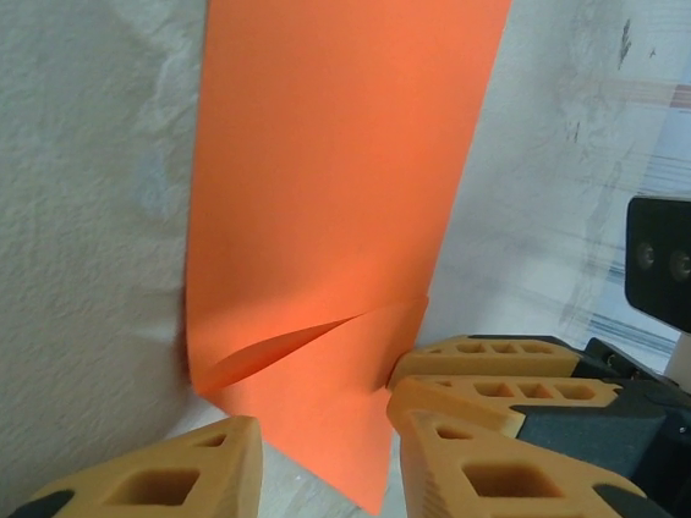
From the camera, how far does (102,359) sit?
0.247ft

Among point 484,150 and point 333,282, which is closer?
point 333,282

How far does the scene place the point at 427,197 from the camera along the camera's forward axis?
0.148 meters

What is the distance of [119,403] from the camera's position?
0.081m

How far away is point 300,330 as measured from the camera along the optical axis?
0.382 ft

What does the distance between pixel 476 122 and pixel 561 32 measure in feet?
0.247

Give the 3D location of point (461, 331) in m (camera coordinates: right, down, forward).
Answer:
(0.052, 0.033, 0.217)

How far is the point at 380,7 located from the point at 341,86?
20 mm

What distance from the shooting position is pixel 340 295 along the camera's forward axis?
12.6cm

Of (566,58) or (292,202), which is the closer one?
(292,202)

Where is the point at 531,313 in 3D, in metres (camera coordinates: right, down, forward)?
(0.122, 0.036, 0.320)

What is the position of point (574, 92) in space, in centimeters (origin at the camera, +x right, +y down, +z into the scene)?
(11.2, -8.2, 23.7)

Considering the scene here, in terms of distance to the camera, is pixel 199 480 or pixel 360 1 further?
pixel 360 1

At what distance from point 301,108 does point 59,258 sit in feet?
0.170

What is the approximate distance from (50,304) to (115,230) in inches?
0.55

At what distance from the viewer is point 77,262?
0.067m

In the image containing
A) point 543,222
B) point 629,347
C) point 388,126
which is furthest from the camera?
point 629,347

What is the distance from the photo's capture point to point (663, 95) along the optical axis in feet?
1.563

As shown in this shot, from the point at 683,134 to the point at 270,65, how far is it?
2.118 ft

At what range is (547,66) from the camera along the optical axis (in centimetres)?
19.6

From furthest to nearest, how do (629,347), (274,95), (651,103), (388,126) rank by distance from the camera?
1. (629,347)
2. (651,103)
3. (388,126)
4. (274,95)

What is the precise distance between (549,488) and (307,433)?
0.079m

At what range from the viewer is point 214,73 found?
7.5 centimetres
